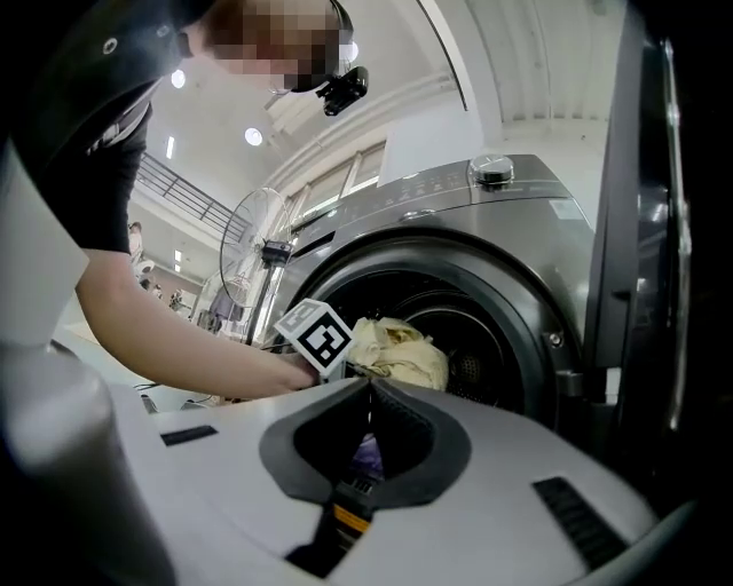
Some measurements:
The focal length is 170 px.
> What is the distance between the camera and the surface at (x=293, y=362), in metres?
Approximately 0.197 m.
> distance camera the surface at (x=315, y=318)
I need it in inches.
About 7.8 in.
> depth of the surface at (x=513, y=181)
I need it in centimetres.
Its depth is about 17.1 cm.
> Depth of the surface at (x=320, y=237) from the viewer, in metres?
Its depth is about 0.365 m.
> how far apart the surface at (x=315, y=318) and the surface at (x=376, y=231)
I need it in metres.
Straight line: 0.158 m.
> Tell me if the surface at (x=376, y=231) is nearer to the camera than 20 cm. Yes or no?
no
